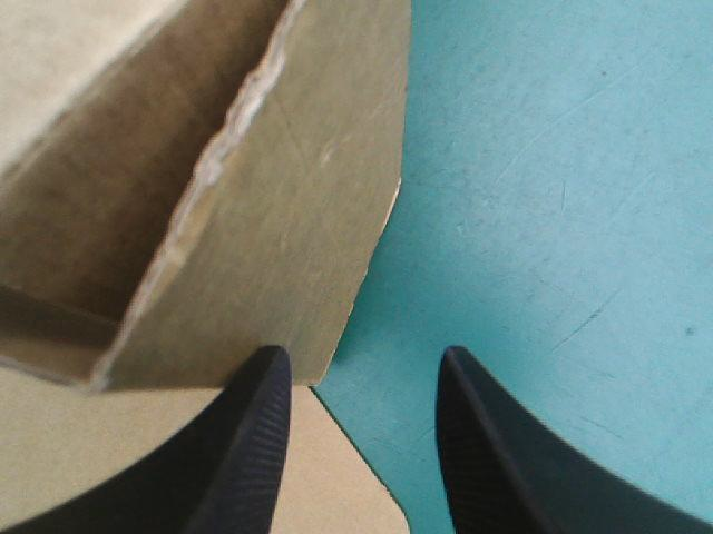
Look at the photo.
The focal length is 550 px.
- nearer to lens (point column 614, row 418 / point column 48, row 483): Point column 614, row 418.
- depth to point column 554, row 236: 24.3 cm.
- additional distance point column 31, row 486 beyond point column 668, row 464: 5.0 cm.
